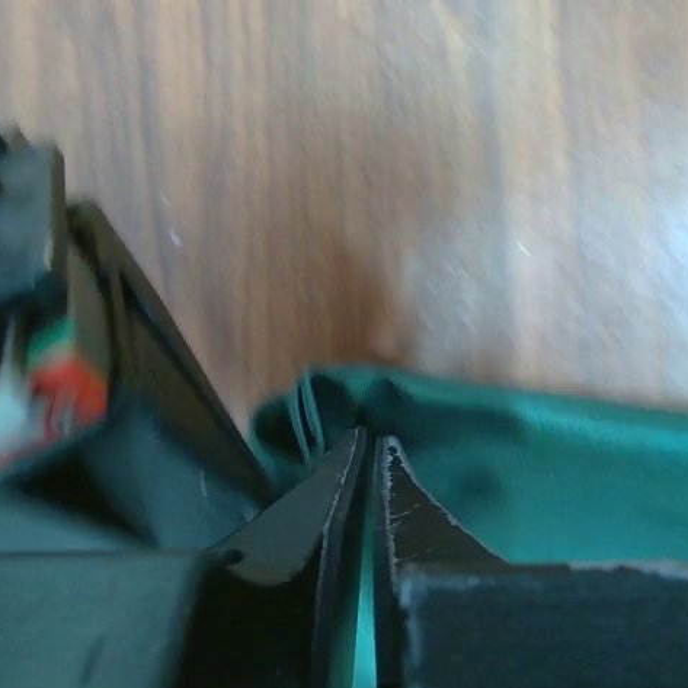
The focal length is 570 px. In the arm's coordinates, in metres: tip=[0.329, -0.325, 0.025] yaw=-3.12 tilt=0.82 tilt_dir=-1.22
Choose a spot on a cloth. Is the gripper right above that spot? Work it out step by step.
Cloth: pixel (549, 476)
Spot straight below the gripper: (380, 441)
Gap right in the picture ≈ 0.044 m
Gap up in the picture ≈ -0.007 m
Picture right, in the arm's axes = (cos(yaw), sin(yaw)) = (cos(-3.12), sin(-3.12)) = (-1.000, -0.022)
Picture up, in the arm's axes = (-sin(yaw), cos(yaw)) = (0.022, -1.000)
Move = gap right × picture right + gap up × picture up = 0.044 × (-1.000, -0.022) + (-0.007) × (0.022, -1.000) = (-0.044, 0.006) m
Target = tip + move = (0.329, -0.325) + (-0.044, 0.006) = (0.285, -0.319) m
Length of the move = √((-0.044)² + 0.006²) = 0.044 m
Lined up (within 0.02 m)? 0.044 ≥ 0.02, so no
